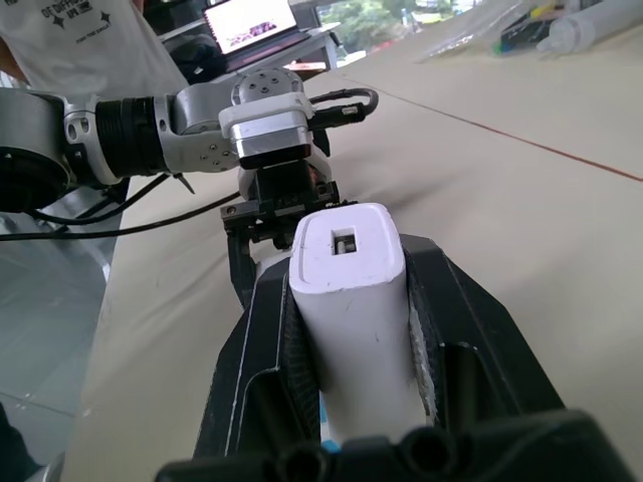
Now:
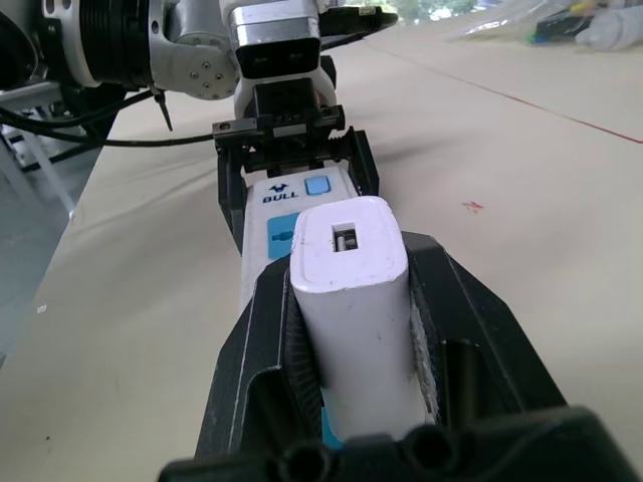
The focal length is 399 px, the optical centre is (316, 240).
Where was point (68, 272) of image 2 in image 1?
[109, 361]
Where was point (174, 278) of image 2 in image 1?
[201, 358]
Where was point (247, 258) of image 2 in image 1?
hidden
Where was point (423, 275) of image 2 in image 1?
on the gripper
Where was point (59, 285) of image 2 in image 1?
[103, 375]
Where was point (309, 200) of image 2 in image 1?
hidden
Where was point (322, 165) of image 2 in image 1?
hidden
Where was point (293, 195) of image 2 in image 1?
hidden
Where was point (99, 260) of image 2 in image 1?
[134, 346]
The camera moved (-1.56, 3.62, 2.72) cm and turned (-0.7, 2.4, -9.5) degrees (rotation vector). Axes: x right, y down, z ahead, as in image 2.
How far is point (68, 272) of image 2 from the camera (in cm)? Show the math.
In image 1: (109, 361)
Lens distortion: small
With the camera's turn undone = (109, 361) rotated by (0.7, -2.4, 9.5) degrees = (71, 321)
Disparity in y = 321 - 272 = 49 px
Pixels from centre = 321 - 240 = 81 px
Depth = (focal length × move down - pixels from centre × move ahead) / disparity = (399 × 3.62 - 81 × 2.72) / 49 = (1444.38 - 220.32) / 49 = 1224.06 / 49 = 25.0 cm
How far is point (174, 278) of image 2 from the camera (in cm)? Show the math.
In image 1: (201, 358)
Lens distortion: small
With the camera's turn undone = (201, 358) rotated by (0.7, -2.4, 9.5) degrees = (165, 332)
Disparity in y = 332 - 278 = 54 px
Pixels from centre = 332 - 240 = 92 px
Depth = (focal length × move down - pixels from centre × move ahead) / disparity = (399 × 3.62 - 92 × 2.72) / 54 = (1444.38 - 250.24) / 54 = 1194.14 / 54 = 22.1 cm
